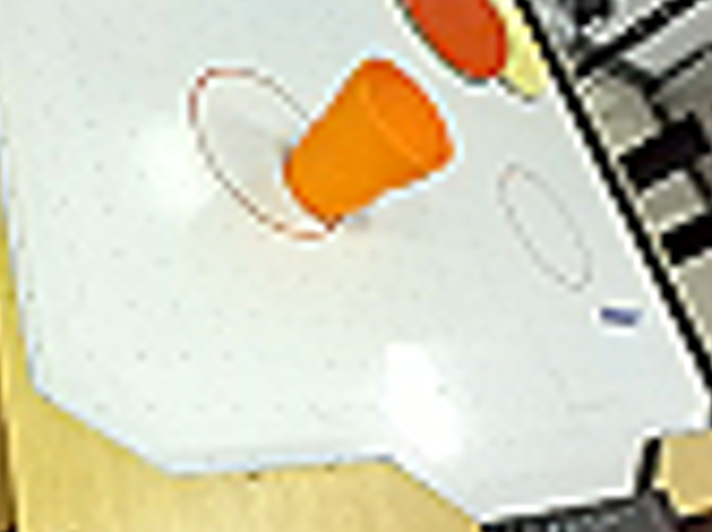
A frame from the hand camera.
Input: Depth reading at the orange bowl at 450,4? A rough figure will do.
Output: That's 854 mm.
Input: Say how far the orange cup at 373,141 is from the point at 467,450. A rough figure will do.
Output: Just about 203 mm.
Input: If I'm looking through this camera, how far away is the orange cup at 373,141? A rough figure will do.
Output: Its depth is about 446 mm.
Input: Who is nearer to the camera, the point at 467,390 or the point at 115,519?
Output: Pretty sure it's the point at 115,519.
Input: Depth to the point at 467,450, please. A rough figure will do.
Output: Approximately 501 mm.
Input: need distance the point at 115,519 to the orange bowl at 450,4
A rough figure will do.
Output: 707 mm or so.
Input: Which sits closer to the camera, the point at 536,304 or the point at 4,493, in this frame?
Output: The point at 4,493.
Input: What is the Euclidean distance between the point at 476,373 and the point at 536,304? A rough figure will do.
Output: It comes to 157 mm.
